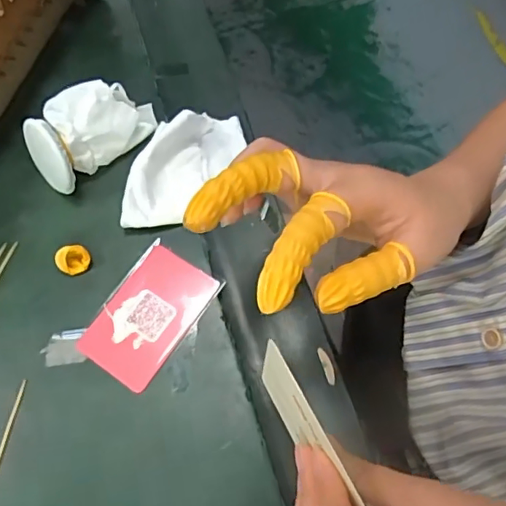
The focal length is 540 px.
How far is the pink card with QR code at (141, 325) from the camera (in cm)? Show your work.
Edge pixels: (188, 262), (105, 371)
Actual span ≈ 8.9 cm
Span in pixels = √((188 - 105)² + (371 - 262)²) = 137 px
Distance from the camera = focal length · actual span / span in pixels = 540 · 8.9 / 137 = 35.1 cm
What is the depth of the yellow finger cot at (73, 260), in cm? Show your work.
Edge pixels: (54, 260), (91, 260)
Actual span ≈ 2.5 cm
Span in pixels = 91 - 54 = 37 px
Distance from the camera = focal length · actual span / span in pixels = 540 · 2.5 / 37 = 36.5 cm
